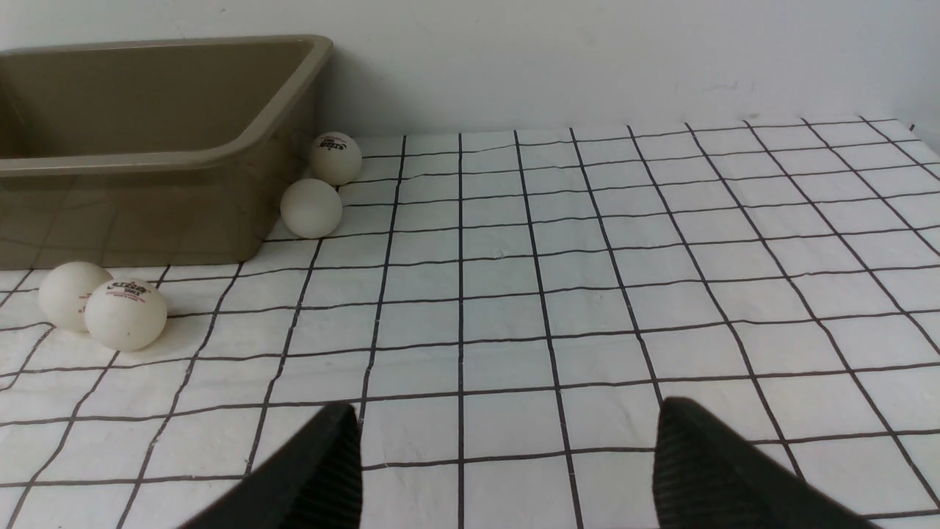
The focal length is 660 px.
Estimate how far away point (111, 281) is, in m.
0.36
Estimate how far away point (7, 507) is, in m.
0.29
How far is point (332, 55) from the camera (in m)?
0.55
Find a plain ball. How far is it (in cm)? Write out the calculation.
Position in the image: (70, 283)
Opposite edges: (55, 325), (85, 262)
Size in the image = √((85 - 55)² + (325 - 262)²) = 70 px
Actual size ≈ 3.8 cm
Distance = focal length × actual size / size in the image = 660 × 3.8 / 70 = 35.8 cm
